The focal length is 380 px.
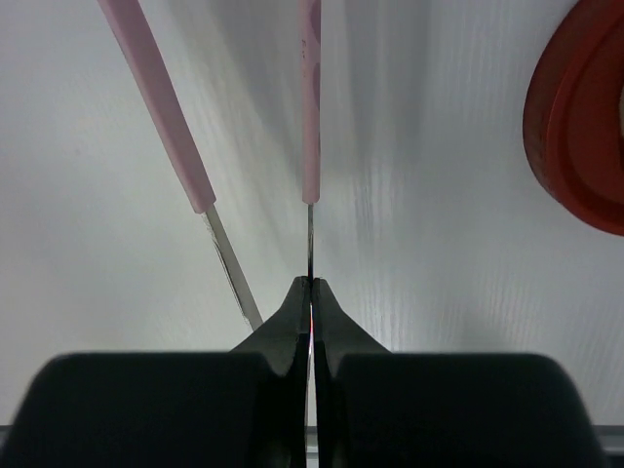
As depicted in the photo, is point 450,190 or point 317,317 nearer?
point 317,317

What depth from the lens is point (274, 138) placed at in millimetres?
172

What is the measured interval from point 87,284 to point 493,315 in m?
0.243

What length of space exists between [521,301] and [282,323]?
16.9 cm

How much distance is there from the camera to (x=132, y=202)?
0.196 metres

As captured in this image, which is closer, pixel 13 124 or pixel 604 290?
pixel 13 124

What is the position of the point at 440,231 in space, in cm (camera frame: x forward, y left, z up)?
(19.2, -6.3, 0.3)

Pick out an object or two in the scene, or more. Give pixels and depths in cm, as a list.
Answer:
- red lid (585,117): 14.4 cm

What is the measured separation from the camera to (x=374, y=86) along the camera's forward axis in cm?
15.7

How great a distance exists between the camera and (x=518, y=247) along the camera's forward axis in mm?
193

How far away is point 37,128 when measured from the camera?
178 mm

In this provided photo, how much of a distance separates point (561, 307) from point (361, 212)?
129mm

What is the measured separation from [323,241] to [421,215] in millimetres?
51

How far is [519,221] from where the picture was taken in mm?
185

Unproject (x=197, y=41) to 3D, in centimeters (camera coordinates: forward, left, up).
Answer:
(15.2, 4.8, 7.9)

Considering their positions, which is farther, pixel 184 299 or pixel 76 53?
pixel 184 299

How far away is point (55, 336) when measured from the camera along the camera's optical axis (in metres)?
0.260

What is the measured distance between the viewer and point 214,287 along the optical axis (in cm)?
22.3
